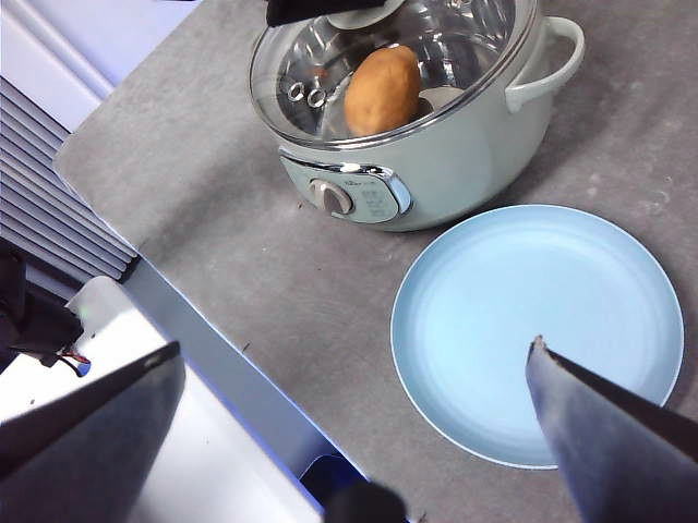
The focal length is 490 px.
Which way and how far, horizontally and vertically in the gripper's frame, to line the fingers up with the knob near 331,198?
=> 2.1 centimeters to the left, 2.6 centimeters down
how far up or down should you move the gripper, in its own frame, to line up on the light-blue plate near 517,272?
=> 8.2 centimeters down
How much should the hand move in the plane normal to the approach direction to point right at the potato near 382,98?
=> 2.1 centimeters to the right, 4.9 centimeters up
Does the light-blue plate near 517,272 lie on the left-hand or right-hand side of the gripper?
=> Right
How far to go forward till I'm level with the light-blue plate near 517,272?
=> 25.2 centimeters
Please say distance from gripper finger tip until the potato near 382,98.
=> 32.5 centimeters
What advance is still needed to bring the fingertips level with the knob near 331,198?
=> 27.6 centimeters
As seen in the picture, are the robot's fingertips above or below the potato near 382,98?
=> Below
